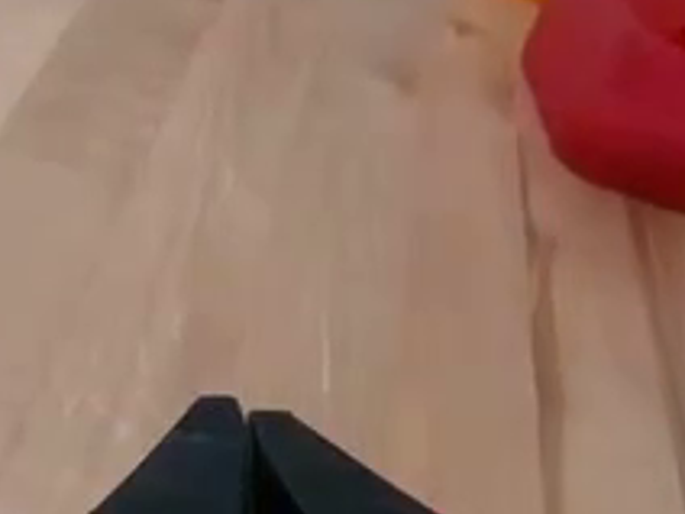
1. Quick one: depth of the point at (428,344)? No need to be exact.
0.34 meters
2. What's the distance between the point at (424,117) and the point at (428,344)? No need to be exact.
0.14 meters
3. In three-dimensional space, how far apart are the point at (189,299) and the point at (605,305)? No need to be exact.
0.17 meters
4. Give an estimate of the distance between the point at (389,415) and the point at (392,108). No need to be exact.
0.18 meters
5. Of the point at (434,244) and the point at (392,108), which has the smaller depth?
the point at (434,244)
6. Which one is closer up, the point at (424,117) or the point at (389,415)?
the point at (389,415)
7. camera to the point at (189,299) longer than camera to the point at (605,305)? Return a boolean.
false
